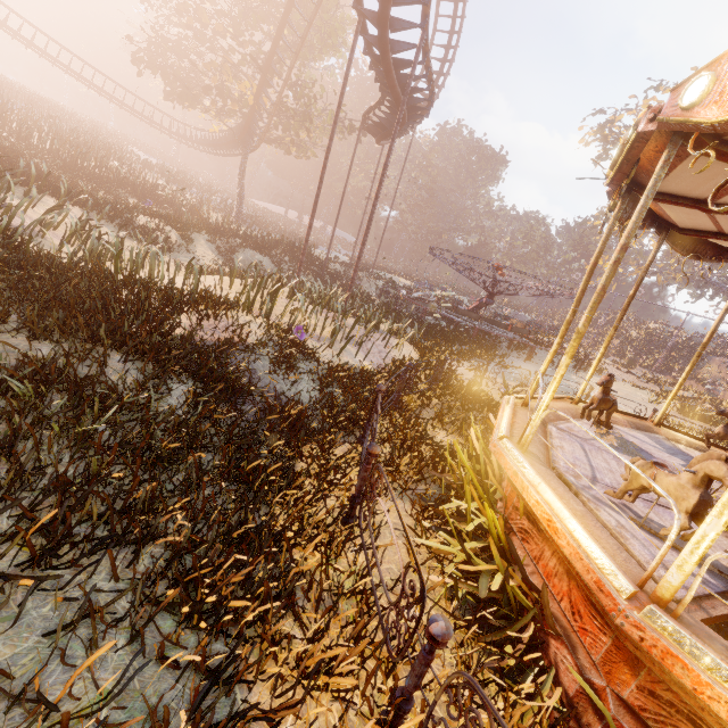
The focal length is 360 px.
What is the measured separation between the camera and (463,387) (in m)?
10.2

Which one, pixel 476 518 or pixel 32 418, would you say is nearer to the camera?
pixel 32 418

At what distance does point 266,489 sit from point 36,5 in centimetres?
11634

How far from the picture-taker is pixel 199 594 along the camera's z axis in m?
2.64

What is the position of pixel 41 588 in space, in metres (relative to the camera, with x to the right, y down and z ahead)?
(-2.07, 1.45, 2.34)

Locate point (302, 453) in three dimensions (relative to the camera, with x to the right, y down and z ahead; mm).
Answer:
(-973, 1402, 5715)

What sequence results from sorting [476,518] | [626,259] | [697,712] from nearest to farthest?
1. [697,712]
2. [476,518]
3. [626,259]

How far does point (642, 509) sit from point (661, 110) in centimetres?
390

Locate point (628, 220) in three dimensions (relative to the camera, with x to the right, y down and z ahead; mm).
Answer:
(4158, -2262, 5723)

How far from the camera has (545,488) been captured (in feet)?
11.2

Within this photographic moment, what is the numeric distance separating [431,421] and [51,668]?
7548 mm

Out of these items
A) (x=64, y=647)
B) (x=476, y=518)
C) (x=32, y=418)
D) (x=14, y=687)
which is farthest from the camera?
(x=476, y=518)

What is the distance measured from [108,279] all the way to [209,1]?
101 ft

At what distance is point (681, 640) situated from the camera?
219 cm

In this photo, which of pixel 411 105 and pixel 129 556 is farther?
pixel 411 105

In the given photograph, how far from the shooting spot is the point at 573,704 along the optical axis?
303 cm

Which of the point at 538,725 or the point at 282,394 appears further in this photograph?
the point at 282,394

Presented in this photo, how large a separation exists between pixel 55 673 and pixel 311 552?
2159 millimetres

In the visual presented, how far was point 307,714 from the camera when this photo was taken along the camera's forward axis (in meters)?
2.03

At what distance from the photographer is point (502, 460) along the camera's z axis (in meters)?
4.05

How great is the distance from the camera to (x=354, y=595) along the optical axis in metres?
3.61

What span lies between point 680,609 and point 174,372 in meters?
6.04

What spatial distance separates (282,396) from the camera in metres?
6.97
